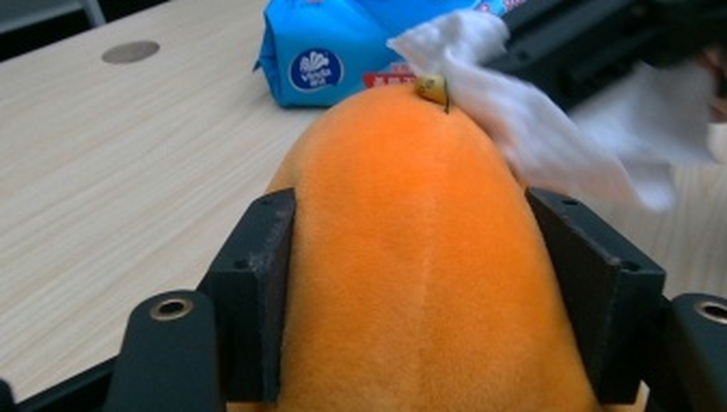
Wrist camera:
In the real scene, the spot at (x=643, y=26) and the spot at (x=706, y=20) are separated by 0.5 inches, point to point.
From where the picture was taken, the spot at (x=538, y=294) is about 3.0 inches away.
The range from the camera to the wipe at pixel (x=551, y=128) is 4.4 inches.
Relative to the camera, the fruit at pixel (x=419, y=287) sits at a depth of 2.9 inches.
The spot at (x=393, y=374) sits 2.7 inches from the camera.
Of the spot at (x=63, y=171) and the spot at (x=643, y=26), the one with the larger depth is the spot at (x=63, y=171).
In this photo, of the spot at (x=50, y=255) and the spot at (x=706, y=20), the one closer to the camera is the spot at (x=706, y=20).
